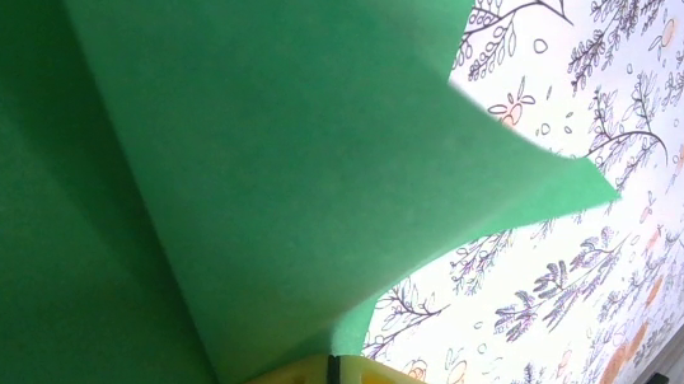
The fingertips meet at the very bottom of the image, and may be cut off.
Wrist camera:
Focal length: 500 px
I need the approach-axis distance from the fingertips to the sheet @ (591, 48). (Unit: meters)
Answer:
About 0.063 m.
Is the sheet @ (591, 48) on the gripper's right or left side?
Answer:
Right.
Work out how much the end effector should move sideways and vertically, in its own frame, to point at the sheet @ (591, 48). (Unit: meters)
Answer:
0.068 m right, then 0.051 m up.
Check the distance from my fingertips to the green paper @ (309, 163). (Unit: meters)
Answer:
About 0.045 m.
